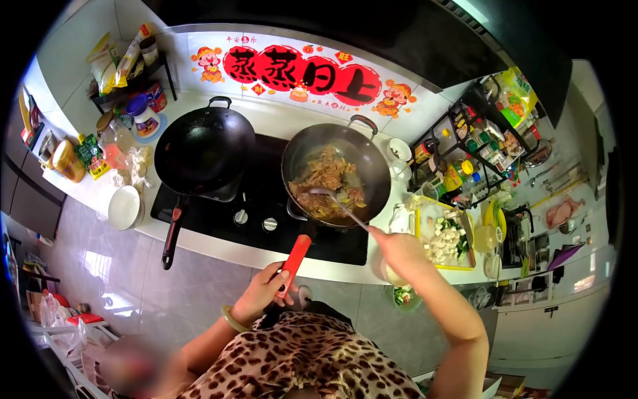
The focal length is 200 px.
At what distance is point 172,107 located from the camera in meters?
0.726

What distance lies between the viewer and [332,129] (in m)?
0.538

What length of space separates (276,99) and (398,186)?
593 millimetres

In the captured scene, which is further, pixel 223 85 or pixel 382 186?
pixel 223 85

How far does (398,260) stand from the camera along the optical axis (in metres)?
0.338

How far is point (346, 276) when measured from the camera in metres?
0.612

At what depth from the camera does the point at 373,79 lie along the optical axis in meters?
0.581

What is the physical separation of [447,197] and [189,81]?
4.186 ft

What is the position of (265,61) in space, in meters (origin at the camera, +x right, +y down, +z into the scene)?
(-0.150, -0.461, 0.564)

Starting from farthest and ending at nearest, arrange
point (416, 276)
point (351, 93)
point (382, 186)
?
point (351, 93), point (382, 186), point (416, 276)

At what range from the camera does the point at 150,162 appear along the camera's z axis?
571 millimetres

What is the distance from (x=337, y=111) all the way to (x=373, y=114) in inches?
5.58

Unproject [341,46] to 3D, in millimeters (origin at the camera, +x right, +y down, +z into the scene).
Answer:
(82, -406, 430)

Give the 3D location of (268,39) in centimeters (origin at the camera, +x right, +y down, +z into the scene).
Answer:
(-13.3, -49.5, 48.6)

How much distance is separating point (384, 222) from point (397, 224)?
50 millimetres

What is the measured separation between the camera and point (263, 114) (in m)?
0.760

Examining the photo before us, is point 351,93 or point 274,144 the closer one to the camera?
point 351,93

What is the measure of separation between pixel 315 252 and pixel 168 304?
1.242 m

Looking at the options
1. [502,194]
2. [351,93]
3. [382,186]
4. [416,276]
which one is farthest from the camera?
[502,194]

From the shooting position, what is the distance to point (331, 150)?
26.25 inches

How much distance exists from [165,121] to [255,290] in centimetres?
77.4

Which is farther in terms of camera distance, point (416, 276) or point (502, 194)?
point (502, 194)

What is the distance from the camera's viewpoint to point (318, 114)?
0.766m
